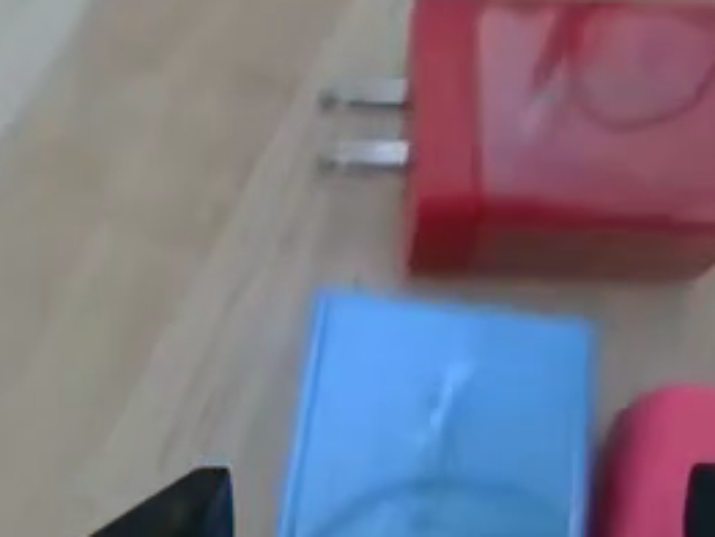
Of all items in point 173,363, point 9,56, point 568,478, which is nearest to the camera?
point 568,478

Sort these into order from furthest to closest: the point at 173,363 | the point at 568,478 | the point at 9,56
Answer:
the point at 9,56 > the point at 173,363 > the point at 568,478

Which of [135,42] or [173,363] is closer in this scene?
[173,363]

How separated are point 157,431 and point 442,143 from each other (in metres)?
0.072

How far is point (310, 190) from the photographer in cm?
17.7

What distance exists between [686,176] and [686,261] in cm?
1.7

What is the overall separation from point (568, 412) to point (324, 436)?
0.038 m

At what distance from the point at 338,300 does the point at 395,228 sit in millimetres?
37

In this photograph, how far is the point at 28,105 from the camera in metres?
0.182

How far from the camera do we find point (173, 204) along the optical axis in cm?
17.5

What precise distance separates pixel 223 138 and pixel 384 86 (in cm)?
3.5

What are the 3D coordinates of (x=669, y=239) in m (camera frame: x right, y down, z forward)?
(0.055, -0.005, 0.156)

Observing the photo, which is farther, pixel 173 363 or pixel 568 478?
pixel 173 363

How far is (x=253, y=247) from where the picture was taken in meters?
0.172

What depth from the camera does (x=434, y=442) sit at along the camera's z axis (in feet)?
0.433

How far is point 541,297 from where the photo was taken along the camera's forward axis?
0.169m

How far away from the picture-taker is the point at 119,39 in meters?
0.188

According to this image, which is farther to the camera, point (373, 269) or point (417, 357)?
point (373, 269)

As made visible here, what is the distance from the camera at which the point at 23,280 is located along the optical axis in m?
0.168

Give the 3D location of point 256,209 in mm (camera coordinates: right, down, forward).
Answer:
(-20, -11, 175)

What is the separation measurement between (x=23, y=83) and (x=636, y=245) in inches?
4.92

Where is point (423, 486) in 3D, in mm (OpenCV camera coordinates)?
(10, 32, 129)

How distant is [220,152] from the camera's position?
7.06 inches
